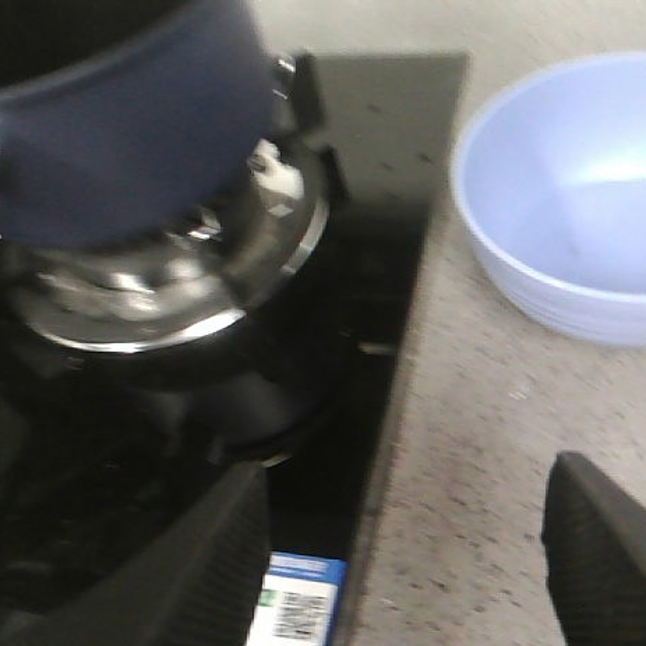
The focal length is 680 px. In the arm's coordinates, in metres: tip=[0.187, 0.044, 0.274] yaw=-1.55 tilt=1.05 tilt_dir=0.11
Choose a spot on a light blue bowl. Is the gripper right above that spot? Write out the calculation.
Light blue bowl: pixel (643, 194)
Going straight down, the gripper lands: below the picture
Offset right in the picture ~ 0.100 m
Offset up in the picture ~ 0.214 m
Picture right, in the arm's axes = (cos(yaw), sin(yaw)) = (cos(-1.55), sin(-1.55)) = (0.021, -1.000)
Picture up, in the arm's axes = (-sin(yaw), cos(yaw)) = (1.000, 0.021)
Move = offset right * picture right + offset up * picture up = 0.100 * (0.021, -1.000) + 0.214 * (1.000, 0.021) = (0.216, -0.096) m
Goal = tip + move = (0.187, 0.044) + (0.216, -0.096) = (0.403, -0.052) m
Length of the move = sqrt(0.216**2 + (-0.096)**2) = 0.236 m
Lined up (within 0.02 m)? 0.236 >= 0.02, so no
